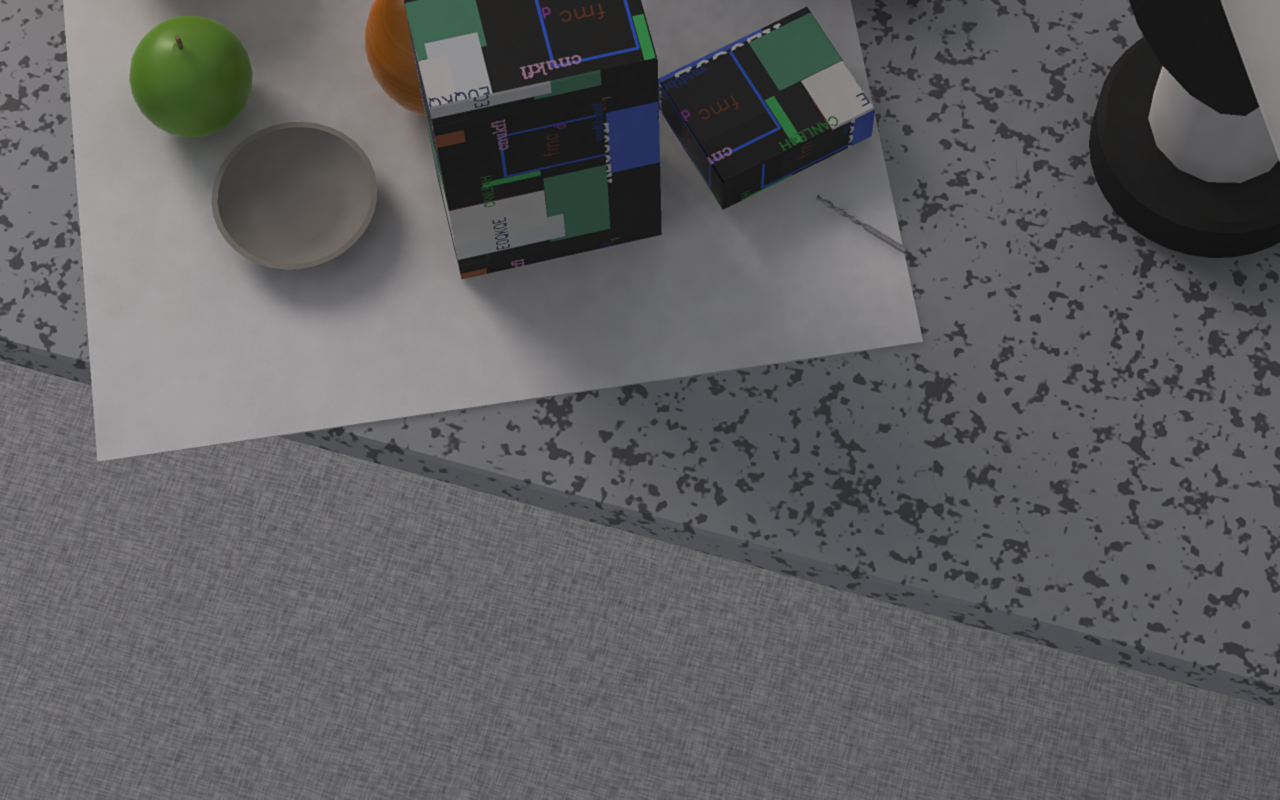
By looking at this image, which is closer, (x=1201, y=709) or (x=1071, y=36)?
(x=1071, y=36)

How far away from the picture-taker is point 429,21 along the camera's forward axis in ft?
3.779

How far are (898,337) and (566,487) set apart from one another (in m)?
0.178

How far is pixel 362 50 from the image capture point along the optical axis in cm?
134.4

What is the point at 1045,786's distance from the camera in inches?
80.85

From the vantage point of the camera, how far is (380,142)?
1323 millimetres

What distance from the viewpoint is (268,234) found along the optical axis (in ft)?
4.263

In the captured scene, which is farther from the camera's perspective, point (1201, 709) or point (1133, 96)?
point (1201, 709)

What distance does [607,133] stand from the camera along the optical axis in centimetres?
119.2

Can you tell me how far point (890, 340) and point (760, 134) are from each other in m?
0.120

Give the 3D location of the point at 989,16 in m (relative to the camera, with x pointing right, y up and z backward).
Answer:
(0.180, 0.197, -1.347)

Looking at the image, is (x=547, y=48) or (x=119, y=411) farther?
(x=119, y=411)

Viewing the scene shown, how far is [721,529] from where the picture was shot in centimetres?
124.0

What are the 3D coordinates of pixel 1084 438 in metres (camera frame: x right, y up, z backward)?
(0.213, -0.018, -1.255)

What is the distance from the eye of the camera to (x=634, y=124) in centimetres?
119.1

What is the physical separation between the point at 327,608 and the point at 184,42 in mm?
907

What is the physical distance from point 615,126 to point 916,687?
0.993m
